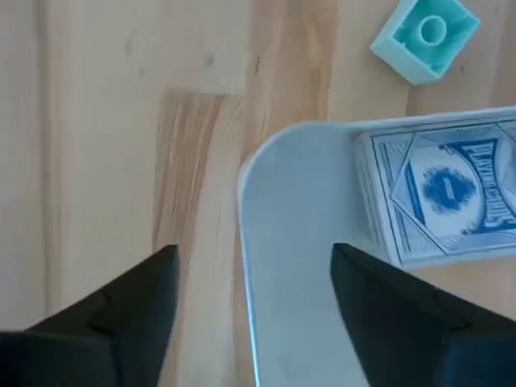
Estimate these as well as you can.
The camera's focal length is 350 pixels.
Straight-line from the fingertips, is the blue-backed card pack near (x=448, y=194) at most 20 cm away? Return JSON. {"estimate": true}
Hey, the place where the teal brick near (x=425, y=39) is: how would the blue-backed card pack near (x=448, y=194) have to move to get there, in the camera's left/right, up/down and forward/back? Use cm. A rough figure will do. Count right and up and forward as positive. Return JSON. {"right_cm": -1, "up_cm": 7, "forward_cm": 0}
